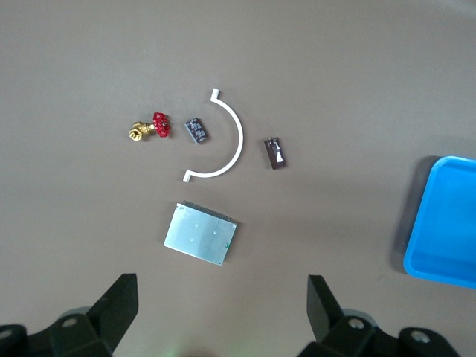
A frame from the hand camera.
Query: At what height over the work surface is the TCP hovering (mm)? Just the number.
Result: 455
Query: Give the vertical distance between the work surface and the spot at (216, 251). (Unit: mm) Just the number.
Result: 35
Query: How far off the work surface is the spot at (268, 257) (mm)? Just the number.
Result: 0
